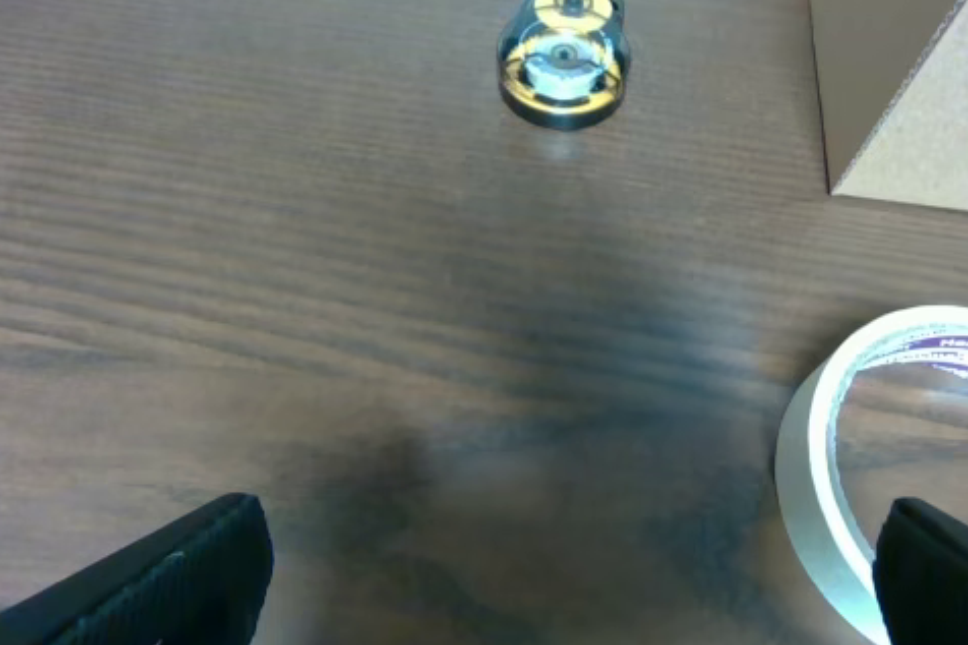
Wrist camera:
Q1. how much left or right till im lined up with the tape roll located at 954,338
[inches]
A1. right 4.2 in

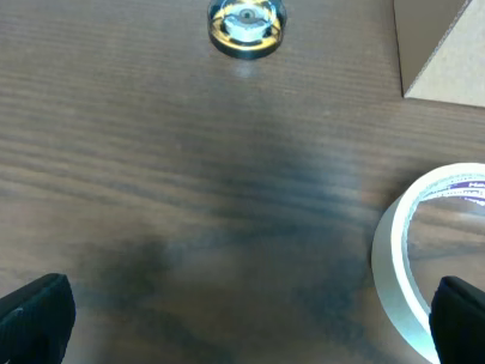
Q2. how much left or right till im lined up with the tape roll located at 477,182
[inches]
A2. right 4.2 in

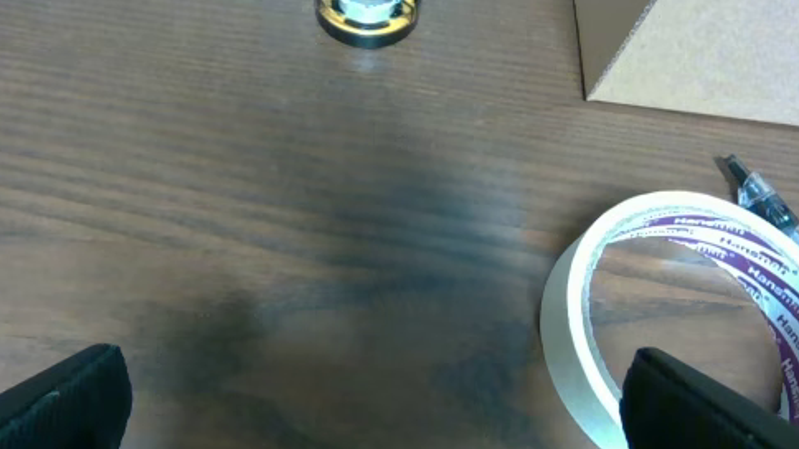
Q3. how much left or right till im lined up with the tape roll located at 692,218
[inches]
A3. right 4.3 in

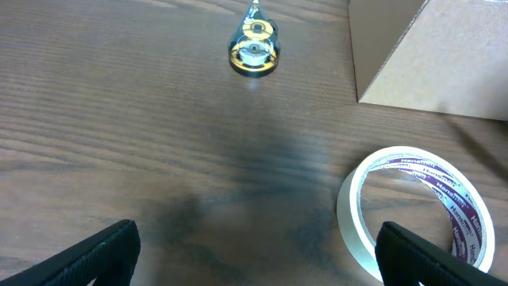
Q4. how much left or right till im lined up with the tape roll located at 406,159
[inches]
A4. right 4.2 in

